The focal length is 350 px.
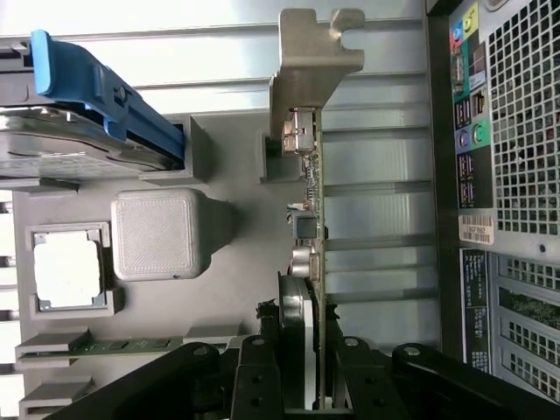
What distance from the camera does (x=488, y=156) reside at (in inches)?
7.95

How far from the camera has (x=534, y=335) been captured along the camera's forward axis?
198mm

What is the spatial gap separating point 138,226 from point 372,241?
7.36 inches

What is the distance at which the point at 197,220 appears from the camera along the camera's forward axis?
109 mm

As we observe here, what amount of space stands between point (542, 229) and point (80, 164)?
0.226m

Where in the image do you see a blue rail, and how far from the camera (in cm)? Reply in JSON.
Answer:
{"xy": [97, 83], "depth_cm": 10.3}

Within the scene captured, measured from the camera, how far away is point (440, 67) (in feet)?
0.768

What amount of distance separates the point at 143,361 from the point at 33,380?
0.083m

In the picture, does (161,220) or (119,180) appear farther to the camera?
(119,180)

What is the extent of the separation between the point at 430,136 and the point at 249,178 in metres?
0.131

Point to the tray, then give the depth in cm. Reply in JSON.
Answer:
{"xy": [237, 290], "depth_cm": 25.0}

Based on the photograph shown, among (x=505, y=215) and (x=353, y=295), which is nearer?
(x=505, y=215)

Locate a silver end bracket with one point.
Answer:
(311,61)

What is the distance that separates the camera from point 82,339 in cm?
24.0

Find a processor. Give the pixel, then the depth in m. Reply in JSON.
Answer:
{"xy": [71, 272], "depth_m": 0.232}

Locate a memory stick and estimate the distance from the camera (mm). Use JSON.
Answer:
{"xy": [115, 346], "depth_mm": 234}

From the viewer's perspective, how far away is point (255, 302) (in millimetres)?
250

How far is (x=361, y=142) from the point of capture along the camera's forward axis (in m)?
0.253

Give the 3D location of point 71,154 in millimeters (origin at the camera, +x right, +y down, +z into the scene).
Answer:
(-88, -25, 144)

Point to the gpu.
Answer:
(314, 201)

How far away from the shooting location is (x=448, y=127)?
0.235 meters

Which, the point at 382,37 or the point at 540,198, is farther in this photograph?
the point at 382,37

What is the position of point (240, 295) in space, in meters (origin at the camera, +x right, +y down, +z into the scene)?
(-0.028, 0.059, 0.250)
